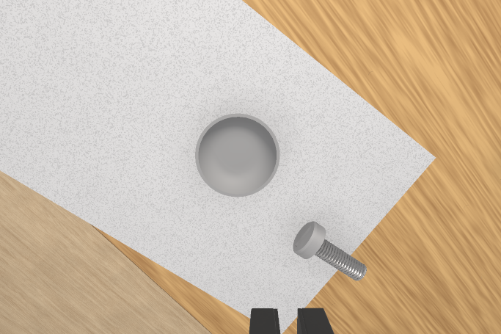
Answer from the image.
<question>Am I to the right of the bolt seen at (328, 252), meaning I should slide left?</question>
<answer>nope</answer>
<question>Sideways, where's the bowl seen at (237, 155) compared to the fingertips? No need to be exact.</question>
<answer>left 1 inch</answer>
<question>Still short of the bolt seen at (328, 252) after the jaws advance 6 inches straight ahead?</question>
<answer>yep</answer>
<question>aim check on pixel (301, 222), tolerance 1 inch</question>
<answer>nope</answer>
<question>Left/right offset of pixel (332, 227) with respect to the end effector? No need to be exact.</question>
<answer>right 3 inches</answer>
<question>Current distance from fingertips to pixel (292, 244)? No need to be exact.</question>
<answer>around 12 inches</answer>
